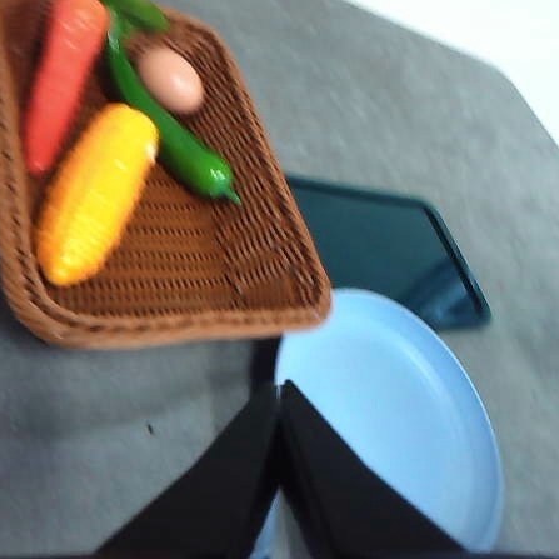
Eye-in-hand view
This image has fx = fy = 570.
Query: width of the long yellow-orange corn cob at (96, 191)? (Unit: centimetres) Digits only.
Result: 4.7
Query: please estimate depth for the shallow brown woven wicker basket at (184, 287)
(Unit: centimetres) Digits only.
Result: 37.2
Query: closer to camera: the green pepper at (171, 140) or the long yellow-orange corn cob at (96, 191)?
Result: long yellow-orange corn cob
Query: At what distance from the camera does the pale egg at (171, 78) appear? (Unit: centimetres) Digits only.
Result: 43.8
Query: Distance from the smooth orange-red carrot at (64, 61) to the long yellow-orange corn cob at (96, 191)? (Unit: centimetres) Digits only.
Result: 10.6
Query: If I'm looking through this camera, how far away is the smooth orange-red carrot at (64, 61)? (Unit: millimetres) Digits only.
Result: 367
